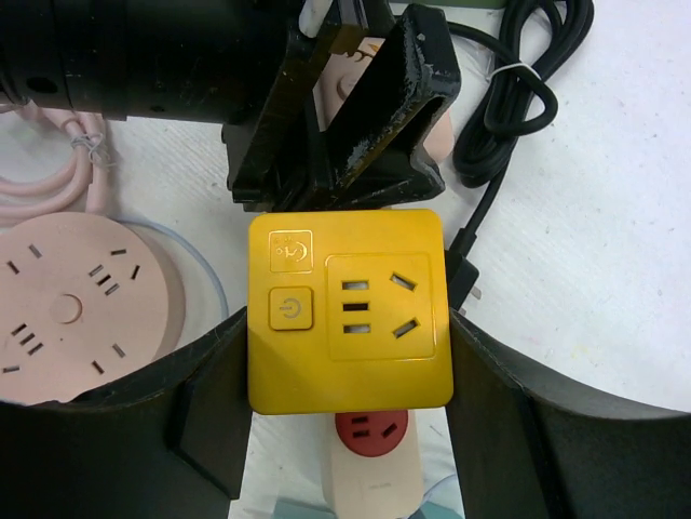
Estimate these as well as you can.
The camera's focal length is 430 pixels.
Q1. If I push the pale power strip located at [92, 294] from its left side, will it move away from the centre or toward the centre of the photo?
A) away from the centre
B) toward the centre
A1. B

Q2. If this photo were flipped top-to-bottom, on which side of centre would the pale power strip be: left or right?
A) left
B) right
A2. A

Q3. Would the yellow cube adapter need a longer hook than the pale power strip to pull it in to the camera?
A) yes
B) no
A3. B

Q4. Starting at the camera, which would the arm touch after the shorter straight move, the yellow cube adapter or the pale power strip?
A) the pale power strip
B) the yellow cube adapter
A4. B

